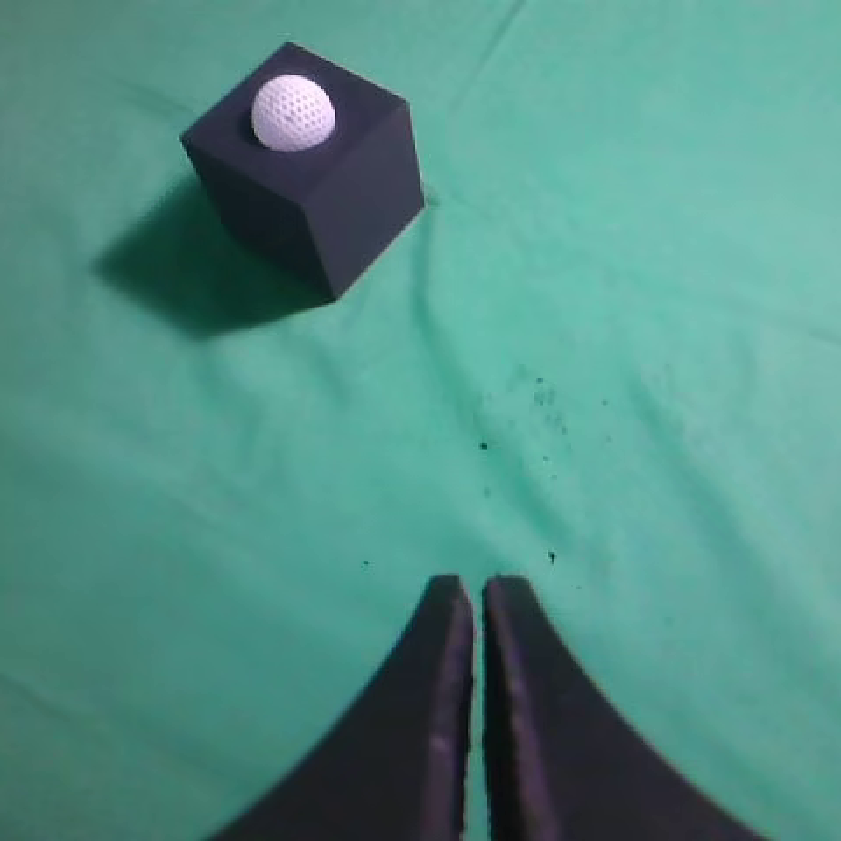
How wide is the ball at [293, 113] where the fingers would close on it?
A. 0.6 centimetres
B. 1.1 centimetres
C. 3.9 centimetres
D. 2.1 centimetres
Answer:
C
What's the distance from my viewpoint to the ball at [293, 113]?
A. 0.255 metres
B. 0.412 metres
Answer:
B
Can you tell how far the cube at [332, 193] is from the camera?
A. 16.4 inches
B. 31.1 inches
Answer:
A
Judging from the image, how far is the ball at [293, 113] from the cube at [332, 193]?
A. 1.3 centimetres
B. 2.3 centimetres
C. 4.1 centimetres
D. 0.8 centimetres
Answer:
C
